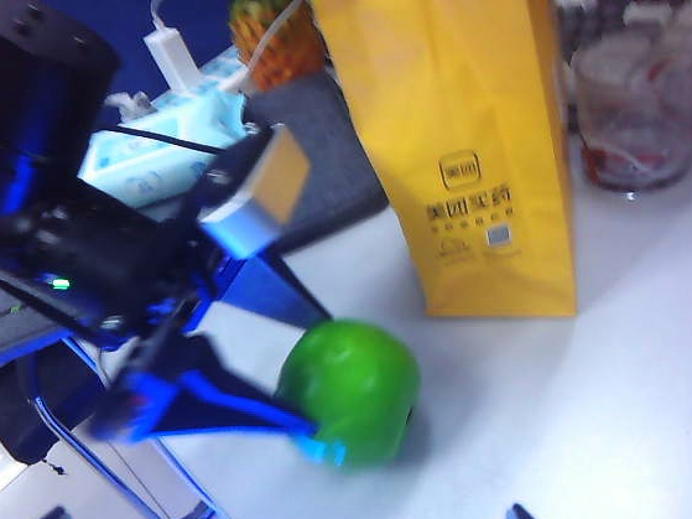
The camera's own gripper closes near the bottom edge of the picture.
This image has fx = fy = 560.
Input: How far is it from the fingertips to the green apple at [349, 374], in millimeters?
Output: Close to 183 millimeters.
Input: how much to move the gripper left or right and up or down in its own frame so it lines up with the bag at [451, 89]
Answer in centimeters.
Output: You'd move 6 centimeters right and 3 centimeters up.
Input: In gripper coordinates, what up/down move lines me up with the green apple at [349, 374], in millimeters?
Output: The gripper should go 97 millimeters down.
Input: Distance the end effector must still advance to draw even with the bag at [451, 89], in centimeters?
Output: Approximately 21 centimeters.
